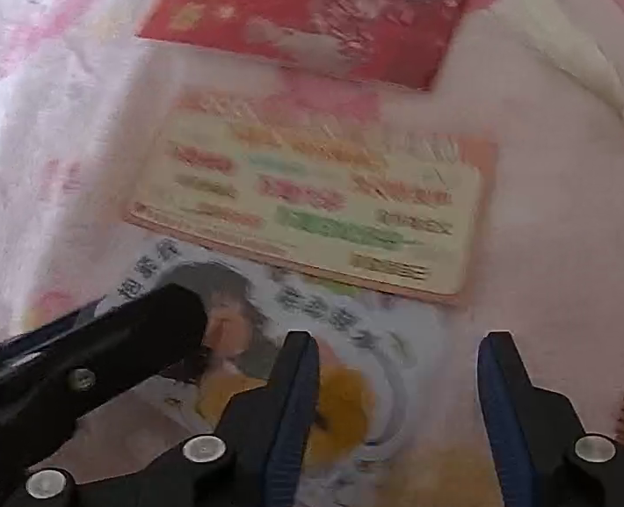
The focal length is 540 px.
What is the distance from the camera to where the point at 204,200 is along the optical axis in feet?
0.596

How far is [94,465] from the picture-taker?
0.510ft

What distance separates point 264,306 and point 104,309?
2.15 inches

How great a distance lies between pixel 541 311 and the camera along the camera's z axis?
0.434 feet

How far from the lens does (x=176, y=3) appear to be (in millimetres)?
220

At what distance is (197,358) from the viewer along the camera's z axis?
0.515 ft

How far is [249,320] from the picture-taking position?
160 mm

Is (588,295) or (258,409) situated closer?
(258,409)

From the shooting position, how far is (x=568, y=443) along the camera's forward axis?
0.258ft

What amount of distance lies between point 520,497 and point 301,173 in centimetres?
12.3

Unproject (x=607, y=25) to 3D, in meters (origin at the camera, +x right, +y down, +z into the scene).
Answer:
(0.098, -0.077, 0.151)

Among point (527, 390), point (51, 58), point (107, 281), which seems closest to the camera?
point (527, 390)

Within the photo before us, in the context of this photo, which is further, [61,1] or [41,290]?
[61,1]

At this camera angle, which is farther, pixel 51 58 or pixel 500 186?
pixel 51 58

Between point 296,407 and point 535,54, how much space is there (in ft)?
0.440

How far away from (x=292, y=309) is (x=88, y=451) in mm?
83

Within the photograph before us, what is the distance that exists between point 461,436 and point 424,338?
2.8 cm

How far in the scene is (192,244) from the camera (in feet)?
0.582

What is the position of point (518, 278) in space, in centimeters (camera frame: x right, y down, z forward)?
(5.5, 0.7, 13.8)

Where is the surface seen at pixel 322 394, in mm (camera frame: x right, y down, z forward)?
(2, 38, 145)

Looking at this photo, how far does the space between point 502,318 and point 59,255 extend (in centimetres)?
15.7

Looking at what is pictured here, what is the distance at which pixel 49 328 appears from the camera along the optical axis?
153mm

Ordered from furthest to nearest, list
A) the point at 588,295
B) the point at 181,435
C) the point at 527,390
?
1. the point at 181,435
2. the point at 588,295
3. the point at 527,390
